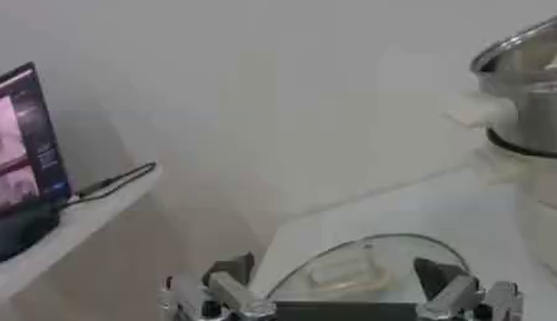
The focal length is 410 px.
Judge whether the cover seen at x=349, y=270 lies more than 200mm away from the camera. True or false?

True.

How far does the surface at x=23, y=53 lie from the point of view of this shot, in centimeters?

88.4cm.

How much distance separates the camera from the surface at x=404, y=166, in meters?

0.752m.

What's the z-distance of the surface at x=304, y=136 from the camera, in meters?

0.786m.

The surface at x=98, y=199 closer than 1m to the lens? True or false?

True.

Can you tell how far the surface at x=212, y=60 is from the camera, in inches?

30.9in.

